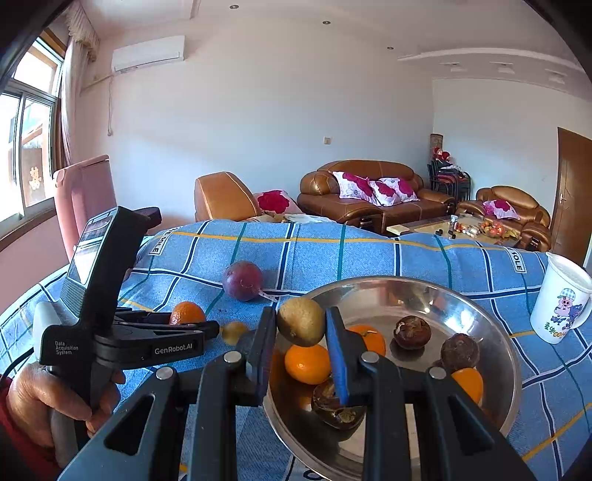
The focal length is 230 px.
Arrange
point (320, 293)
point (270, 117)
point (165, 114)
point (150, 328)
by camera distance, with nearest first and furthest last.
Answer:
1. point (150, 328)
2. point (320, 293)
3. point (165, 114)
4. point (270, 117)

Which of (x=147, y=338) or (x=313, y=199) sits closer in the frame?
(x=147, y=338)

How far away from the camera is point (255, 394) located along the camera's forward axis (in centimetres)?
6.3

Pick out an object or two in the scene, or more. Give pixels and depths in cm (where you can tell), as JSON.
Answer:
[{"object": "brownish-green fruit", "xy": [302, 322], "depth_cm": 11.0}, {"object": "white cup", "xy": [561, 302]}, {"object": "steel bowl", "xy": [496, 333]}]

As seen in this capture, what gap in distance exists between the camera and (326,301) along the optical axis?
241 mm

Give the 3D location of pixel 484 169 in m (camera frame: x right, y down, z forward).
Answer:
(3.163, -1.445, 2.684)

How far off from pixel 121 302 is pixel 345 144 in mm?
3020

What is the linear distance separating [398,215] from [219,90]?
2329mm

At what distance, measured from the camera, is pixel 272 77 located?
2.00 m

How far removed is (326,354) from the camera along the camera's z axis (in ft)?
0.56

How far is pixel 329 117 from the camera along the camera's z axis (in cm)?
248.1

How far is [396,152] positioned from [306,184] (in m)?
1.78

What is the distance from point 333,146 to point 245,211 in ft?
6.58

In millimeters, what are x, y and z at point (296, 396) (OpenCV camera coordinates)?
(-1, 115, 158)

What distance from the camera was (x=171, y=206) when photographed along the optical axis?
207.6 centimetres

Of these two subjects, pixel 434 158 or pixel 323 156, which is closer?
pixel 323 156

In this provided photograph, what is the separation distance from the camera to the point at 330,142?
2.62 m

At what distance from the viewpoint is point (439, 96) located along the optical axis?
9.663 feet
